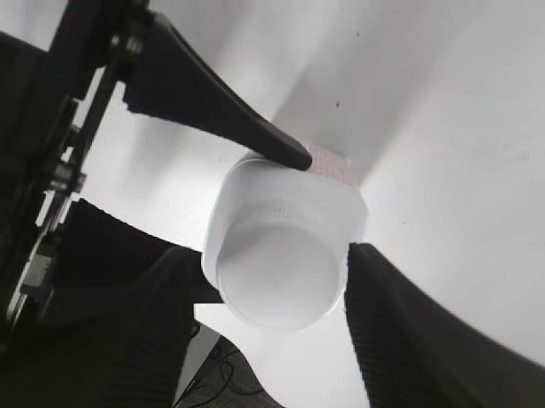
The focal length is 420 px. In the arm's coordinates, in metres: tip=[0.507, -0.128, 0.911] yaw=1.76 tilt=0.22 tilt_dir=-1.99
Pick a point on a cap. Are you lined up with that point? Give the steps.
Cap: at (277, 275)
Going straight down, the gripper lands at: (275, 262)
Gap right in the image ≈ 0.001 m
Gap up in the image ≈ -0.004 m
Image right, in the arm's axes = (cos(yaw), sin(yaw)) = (cos(1.76), sin(1.76)) = (-0.188, 0.982)
Image up, in the arm's axes = (-sin(yaw), cos(yaw)) = (-0.982, -0.188)
Move = gap right × image right + gap up × image up = 0.001 × (-0.188, 0.982) + (-0.004) × (-0.982, -0.188) = (0.004, 0.002) m
Goal = tip + move = (0.507, -0.128) + (0.004, 0.002) = (0.511, -0.126) m
Distance to move = √(0.004² + 0.002²) = 0.004 m
Lined up (within 0.02 m)? 0.004 < 0.02, so yes
